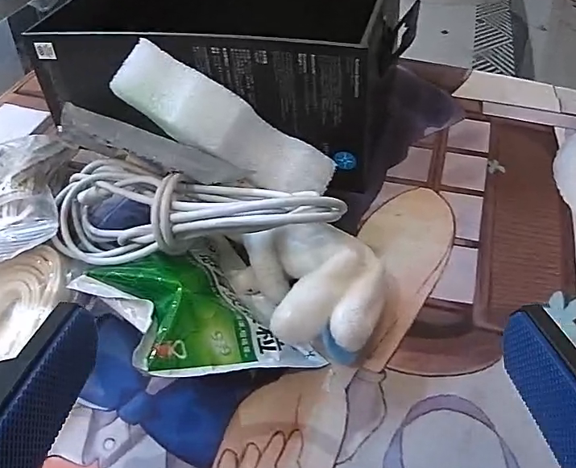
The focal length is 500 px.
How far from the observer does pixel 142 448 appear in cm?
15.2

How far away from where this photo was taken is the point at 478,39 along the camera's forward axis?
1.065 ft

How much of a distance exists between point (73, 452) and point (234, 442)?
58 mm

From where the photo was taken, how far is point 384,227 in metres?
0.21

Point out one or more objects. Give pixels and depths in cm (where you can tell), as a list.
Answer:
- foam strip [221, 115]: 17.4 cm
- coiled white cable [182, 218]
- black box [229, 32]
- printed mat [438, 460]: 14.2 cm
- green foil packet [195, 324]: 14.8 cm

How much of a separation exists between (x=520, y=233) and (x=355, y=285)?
9.5cm

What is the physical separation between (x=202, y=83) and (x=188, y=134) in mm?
20

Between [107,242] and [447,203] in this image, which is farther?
[447,203]

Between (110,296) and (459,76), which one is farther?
(459,76)

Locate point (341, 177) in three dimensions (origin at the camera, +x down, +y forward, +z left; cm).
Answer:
(-2.5, 22.1, -2.4)

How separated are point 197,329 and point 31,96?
0.847 ft

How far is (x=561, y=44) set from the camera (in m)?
0.32

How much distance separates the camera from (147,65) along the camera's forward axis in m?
0.17

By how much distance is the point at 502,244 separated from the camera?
19.7 centimetres

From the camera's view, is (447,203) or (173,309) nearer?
(173,309)

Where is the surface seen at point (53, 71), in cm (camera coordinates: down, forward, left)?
(-8.0, 22.3, 12.1)

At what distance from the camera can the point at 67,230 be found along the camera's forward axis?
183 millimetres

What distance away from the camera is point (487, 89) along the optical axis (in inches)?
10.82
